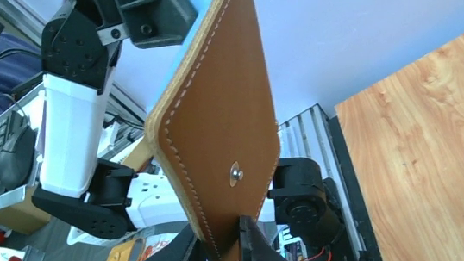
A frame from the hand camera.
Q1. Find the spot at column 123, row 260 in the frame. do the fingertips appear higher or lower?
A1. higher

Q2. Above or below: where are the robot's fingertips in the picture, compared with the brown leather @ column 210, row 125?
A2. below

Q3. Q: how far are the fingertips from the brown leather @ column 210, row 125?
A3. 5.0 cm

